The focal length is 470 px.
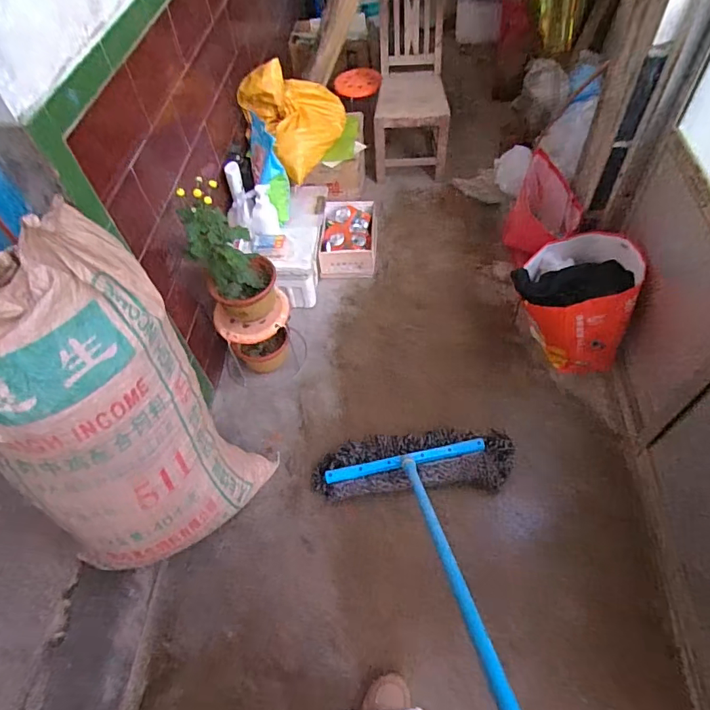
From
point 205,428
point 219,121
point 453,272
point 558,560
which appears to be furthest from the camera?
point 453,272

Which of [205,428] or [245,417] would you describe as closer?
[205,428]

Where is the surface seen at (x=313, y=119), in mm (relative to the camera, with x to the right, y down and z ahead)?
(-134, -759, 1528)

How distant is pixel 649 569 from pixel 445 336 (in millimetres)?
787

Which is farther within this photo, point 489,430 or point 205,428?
point 489,430

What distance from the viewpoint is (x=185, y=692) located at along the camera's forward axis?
3.509 feet

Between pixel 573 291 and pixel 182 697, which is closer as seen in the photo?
pixel 182 697

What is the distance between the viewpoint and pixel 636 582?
3.656 ft

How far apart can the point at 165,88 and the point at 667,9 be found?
111.6 centimetres

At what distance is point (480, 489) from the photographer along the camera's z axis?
1254 millimetres

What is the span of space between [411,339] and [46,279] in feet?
3.338

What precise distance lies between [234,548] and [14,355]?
70.9 cm

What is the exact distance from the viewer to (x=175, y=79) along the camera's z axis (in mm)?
1116

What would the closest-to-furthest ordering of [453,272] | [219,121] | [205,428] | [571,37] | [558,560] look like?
[205,428] < [558,560] < [219,121] < [453,272] < [571,37]

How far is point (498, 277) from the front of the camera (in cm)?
160.6

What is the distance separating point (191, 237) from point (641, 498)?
1249 mm

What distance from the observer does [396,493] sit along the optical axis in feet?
4.038

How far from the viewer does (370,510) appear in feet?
4.028

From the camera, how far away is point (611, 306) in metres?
1.342

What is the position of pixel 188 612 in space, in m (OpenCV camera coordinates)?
(-0.400, 0.619, 1.141)

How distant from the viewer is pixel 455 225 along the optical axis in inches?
70.96

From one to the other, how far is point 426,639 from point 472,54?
199.7 centimetres

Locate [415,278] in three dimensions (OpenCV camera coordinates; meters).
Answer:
(0.206, -0.262, 1.630)
